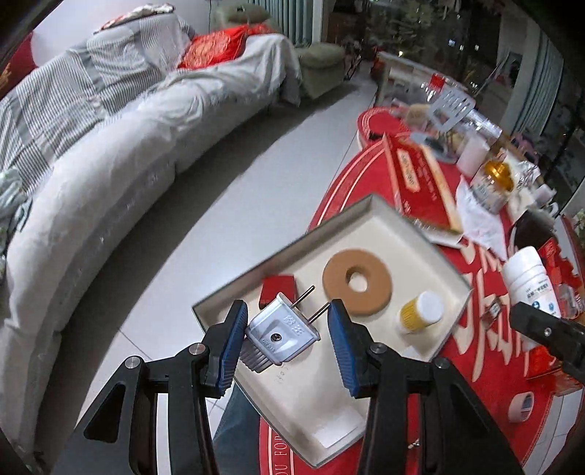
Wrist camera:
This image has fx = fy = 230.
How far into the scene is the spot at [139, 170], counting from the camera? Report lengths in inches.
22.3 inches
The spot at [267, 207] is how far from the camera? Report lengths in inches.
36.0 inches
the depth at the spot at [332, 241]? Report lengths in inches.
11.7 inches
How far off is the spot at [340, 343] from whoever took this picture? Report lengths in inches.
3.4 inches
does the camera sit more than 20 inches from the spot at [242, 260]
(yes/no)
yes
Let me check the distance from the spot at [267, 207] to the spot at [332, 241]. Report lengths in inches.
25.8 inches
